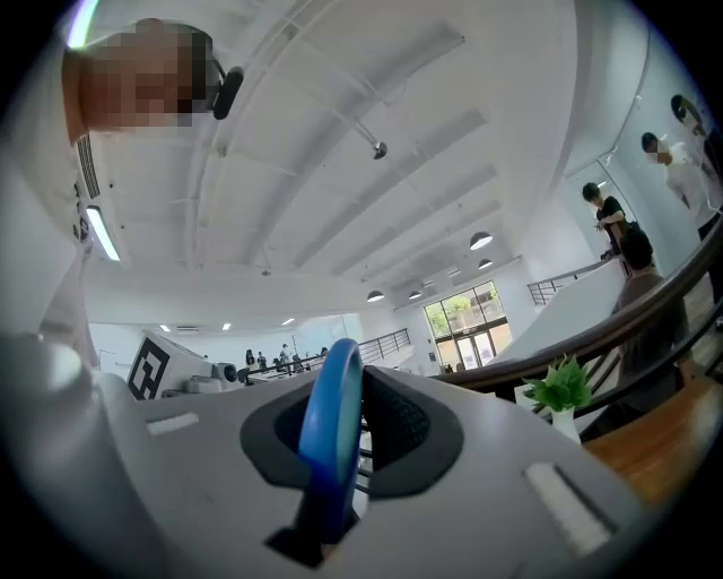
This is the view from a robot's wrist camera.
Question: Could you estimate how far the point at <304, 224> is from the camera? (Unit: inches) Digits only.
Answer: 141.4

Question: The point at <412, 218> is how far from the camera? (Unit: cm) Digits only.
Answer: 421.4

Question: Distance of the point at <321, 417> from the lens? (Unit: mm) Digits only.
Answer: 62

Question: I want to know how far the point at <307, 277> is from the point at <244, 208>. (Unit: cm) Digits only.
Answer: 311.9

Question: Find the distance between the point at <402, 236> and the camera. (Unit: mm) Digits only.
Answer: 4698

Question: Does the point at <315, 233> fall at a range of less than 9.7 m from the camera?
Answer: yes

